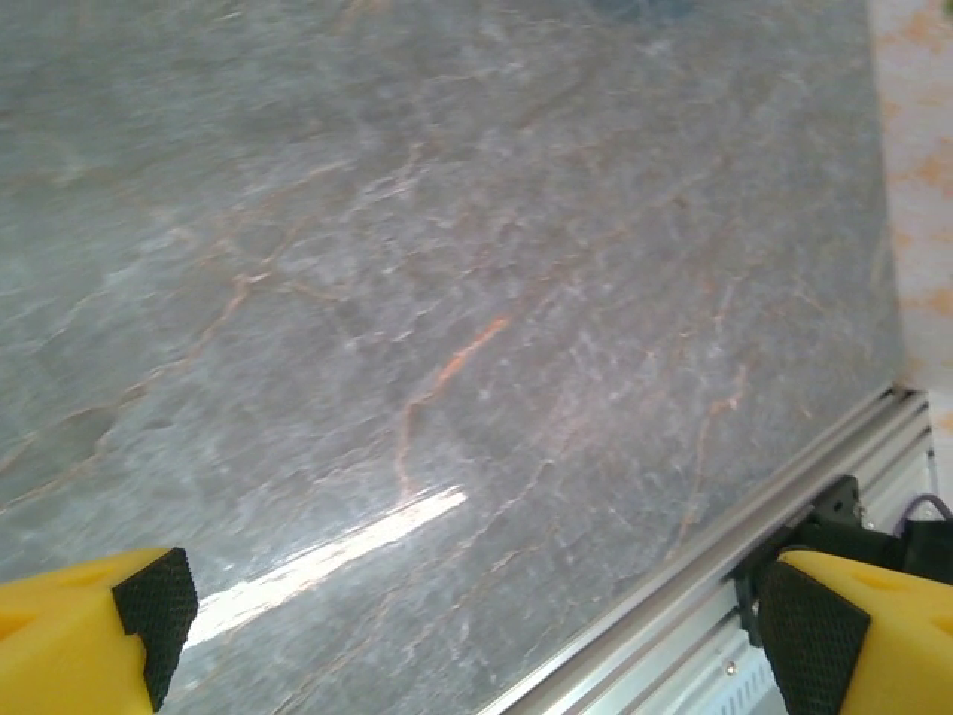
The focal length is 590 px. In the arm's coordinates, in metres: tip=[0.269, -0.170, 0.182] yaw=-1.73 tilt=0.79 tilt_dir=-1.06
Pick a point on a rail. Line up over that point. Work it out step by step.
Rail: pixel (700, 596)
Where the gripper would land: (214, 452)
Gap right in the picture ~ 0.327 m
Gap up in the picture ~ -0.138 m
Picture right, in the arm's axes = (cos(yaw), sin(yaw)) = (cos(-1.73), sin(-1.73)) = (-0.159, -0.987)
Picture up, in the arm's axes = (-sin(yaw), cos(yaw)) = (0.987, -0.159)
Move = gap right * picture right + gap up * picture up = 0.327 * (-0.159, -0.987) + (-0.138) * (0.987, -0.159) = (-0.188, -0.301) m
Target = tip + move = (0.269, -0.170) + (-0.188, -0.301) = (0.081, -0.471) m
Distance to move = sqrt((-0.188)**2 + (-0.301)**2) = 0.355 m
Already lined up (within 0.02 m)? 0.355 >= 0.02, so no
